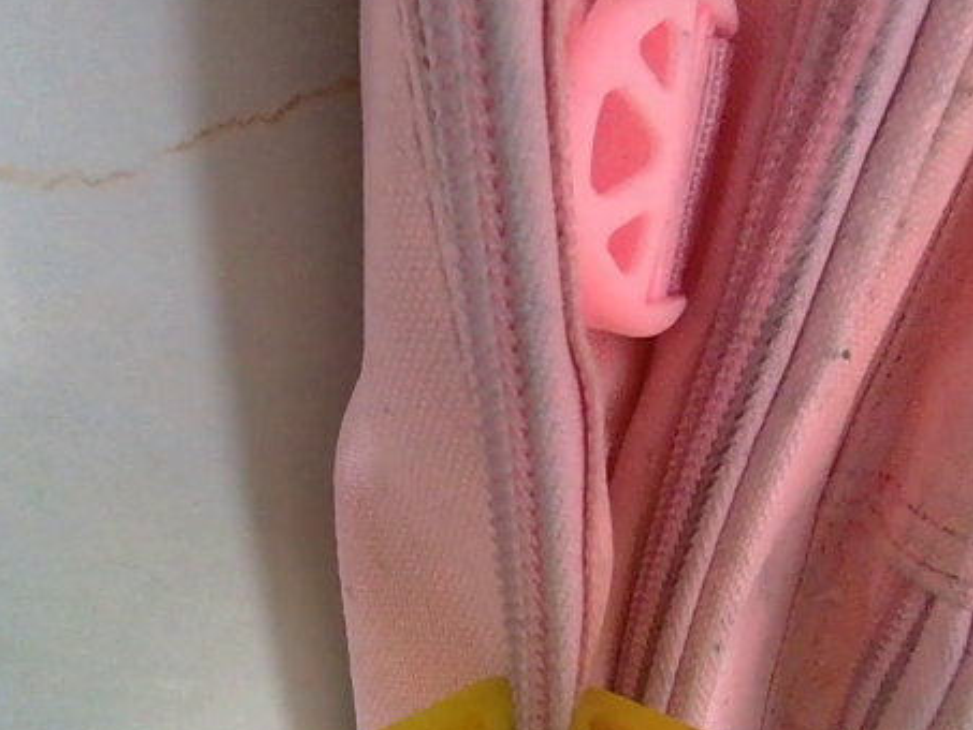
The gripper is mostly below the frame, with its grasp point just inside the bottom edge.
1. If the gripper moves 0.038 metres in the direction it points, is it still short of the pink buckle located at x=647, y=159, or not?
no
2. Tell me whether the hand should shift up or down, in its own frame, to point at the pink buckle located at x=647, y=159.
up
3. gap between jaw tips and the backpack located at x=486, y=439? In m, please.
approx. 0.037 metres
